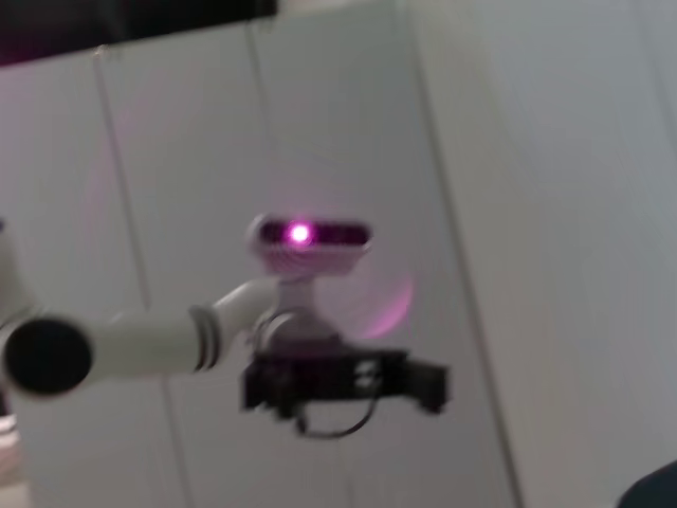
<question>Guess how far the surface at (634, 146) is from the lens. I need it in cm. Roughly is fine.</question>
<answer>65 cm</answer>
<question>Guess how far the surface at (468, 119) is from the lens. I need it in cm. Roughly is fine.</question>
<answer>101 cm</answer>
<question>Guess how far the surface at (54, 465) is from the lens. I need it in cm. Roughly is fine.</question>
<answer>133 cm</answer>
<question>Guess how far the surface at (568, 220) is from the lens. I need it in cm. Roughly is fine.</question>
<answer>81 cm</answer>
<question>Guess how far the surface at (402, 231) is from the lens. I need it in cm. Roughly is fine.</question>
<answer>124 cm</answer>
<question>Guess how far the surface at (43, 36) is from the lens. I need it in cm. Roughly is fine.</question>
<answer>257 cm</answer>
